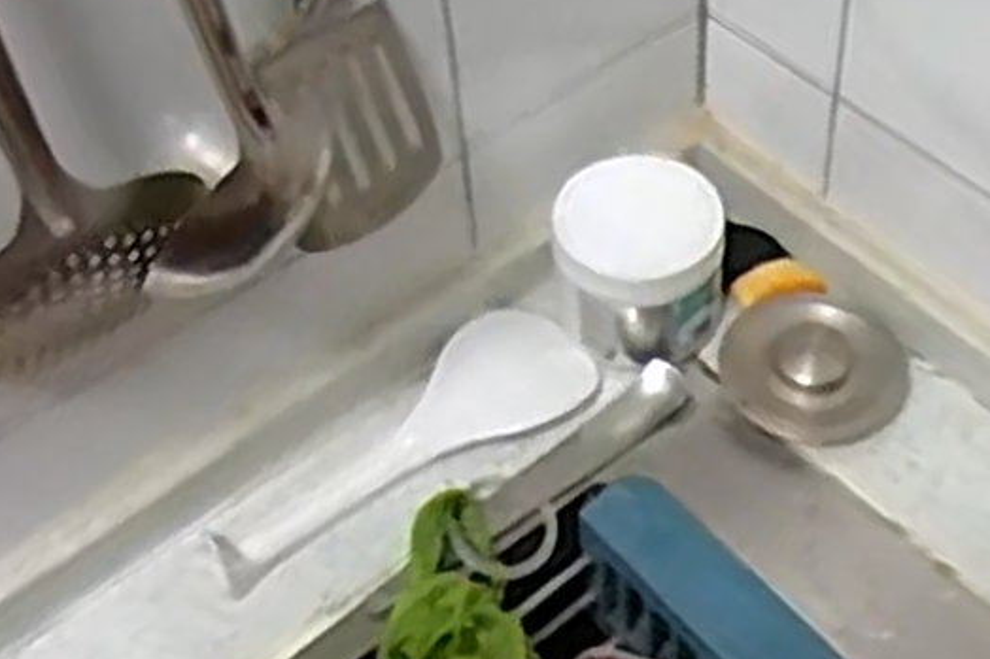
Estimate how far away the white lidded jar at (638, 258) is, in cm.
70.4
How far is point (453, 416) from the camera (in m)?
0.670
